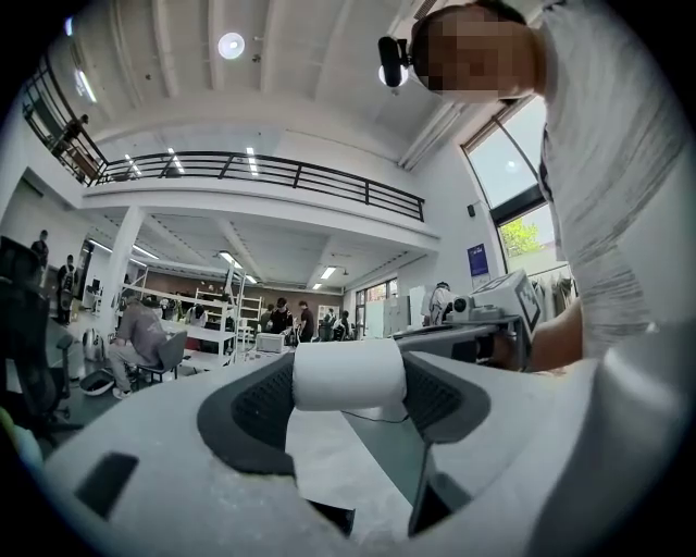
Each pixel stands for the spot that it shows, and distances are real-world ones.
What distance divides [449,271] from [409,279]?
3.871 feet

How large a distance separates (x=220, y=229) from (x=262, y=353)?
7.667ft

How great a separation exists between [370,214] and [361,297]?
4.027 meters

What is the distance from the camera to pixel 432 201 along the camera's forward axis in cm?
322.0

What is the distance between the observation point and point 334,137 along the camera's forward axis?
3136 millimetres

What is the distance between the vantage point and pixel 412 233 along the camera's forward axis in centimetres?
287.6

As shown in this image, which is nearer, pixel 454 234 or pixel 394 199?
pixel 454 234

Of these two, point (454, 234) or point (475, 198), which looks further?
point (454, 234)

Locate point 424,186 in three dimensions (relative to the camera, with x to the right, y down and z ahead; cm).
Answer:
(180.6, -208.6, 345.2)

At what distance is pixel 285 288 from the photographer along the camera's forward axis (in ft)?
20.204

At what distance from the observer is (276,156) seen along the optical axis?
2.656m

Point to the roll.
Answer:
(348, 375)

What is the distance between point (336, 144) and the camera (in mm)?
3208

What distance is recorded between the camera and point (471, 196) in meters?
2.320

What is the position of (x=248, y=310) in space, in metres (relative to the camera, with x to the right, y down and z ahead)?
(-3.934, 1.450, 5.751)

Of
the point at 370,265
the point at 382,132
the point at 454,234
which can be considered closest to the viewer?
the point at 454,234

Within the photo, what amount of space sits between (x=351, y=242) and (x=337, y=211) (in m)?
1.034

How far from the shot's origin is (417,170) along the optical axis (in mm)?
3712
